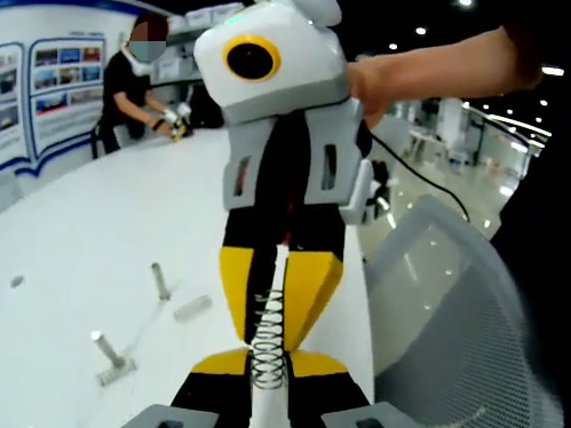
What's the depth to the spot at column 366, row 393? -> I'd say 7.6 inches.
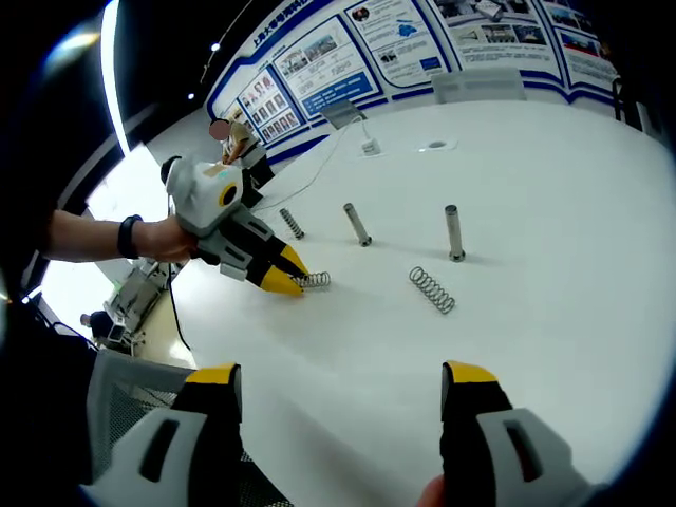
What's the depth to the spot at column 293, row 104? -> I'd say 93.4 inches.
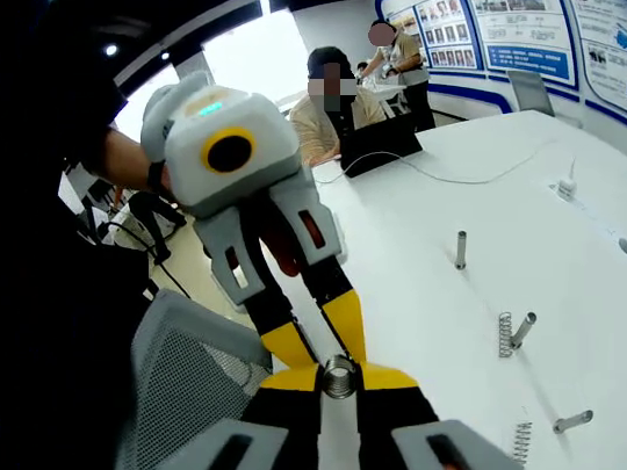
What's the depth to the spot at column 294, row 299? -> I'd say 13.9 inches.
